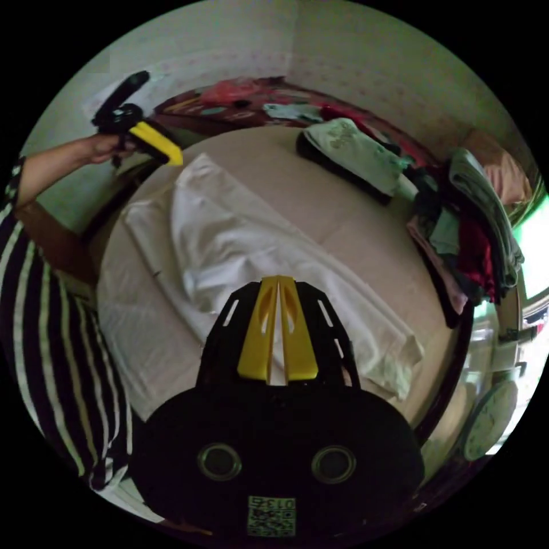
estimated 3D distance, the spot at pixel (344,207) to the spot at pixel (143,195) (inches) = 18.5
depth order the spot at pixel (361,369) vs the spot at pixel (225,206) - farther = spot at pixel (225,206)
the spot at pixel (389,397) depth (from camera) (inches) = 7.4
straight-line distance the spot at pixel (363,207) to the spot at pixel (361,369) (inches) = 12.8
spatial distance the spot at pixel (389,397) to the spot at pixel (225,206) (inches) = 18.0
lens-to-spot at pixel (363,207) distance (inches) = 12.2
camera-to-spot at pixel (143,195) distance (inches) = 10.9
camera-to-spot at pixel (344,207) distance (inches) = 11.9
